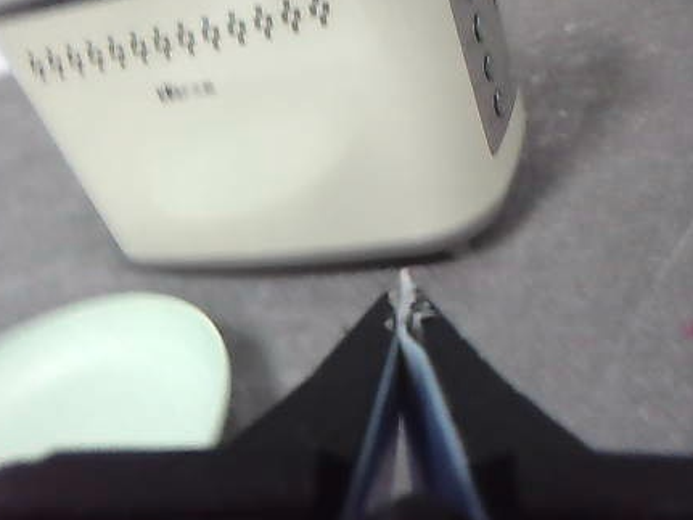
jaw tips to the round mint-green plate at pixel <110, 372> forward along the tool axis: 0.194 metres
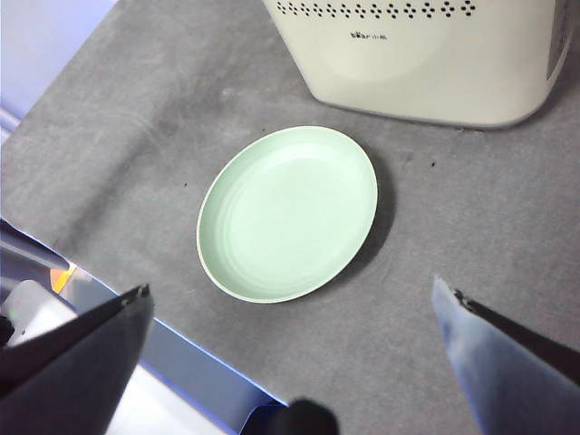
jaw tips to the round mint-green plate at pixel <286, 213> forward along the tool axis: 0.283 metres
